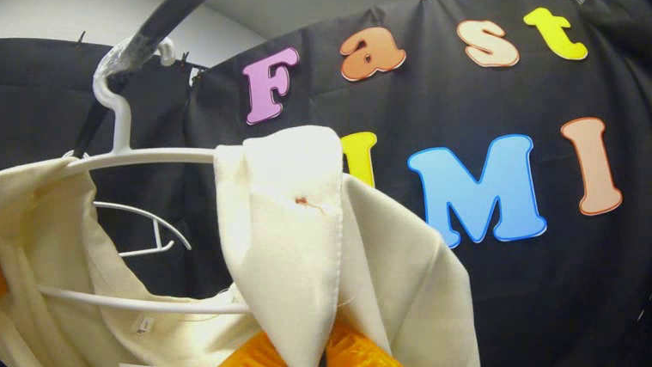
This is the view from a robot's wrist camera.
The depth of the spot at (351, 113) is 33.6 in.
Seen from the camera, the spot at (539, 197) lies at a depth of 21.9 in.
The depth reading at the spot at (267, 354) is 3.6 in.
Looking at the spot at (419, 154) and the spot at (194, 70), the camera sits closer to the spot at (419, 154).
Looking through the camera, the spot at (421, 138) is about 29.1 in away.
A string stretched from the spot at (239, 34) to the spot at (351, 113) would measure 93.8 in.
